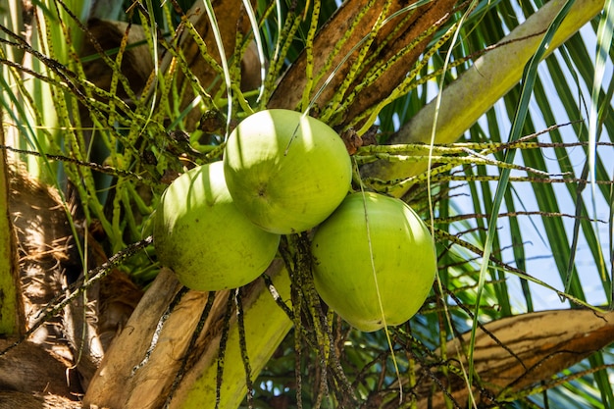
Question: Quick one: depth of the coconut cluster? Use m. Round it. Reply in plain English.
Answer: Estimated at 1.5 metres.

Question: Between point x=218, y=211 and point x=493, y=75, which is at greater depth? Reply in plain English.
Answer: Point x=493, y=75 is further.

Question: How far away from the viewer does the green coconut at x=372, y=254 sit? Use m. Round it. Reply in plain English.
Answer: 1.5 metres from the camera.

Question: Could you estimate how far point x=367, y=248 is from the camera? Use m. Round it. Reply in plain English.
Answer: Approximately 1.6 metres.

Question: i need the depth for point x=215, y=261
Use m. Round it. Reply in plain English.
Answer: That's 1.6 metres.

